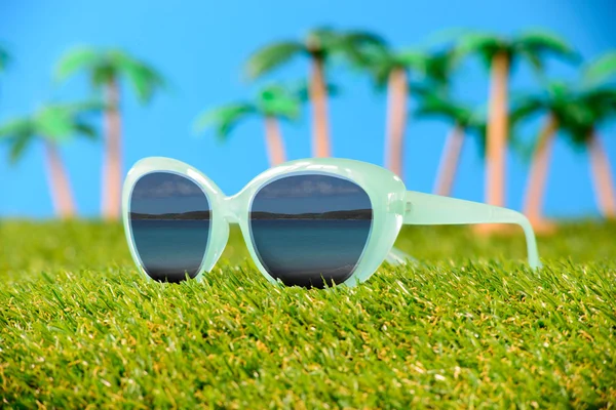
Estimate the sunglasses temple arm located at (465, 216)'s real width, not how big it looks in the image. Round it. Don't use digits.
one centimetre
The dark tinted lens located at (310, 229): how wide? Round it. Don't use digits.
six centimetres
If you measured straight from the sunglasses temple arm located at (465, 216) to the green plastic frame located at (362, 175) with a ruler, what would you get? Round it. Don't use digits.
five centimetres
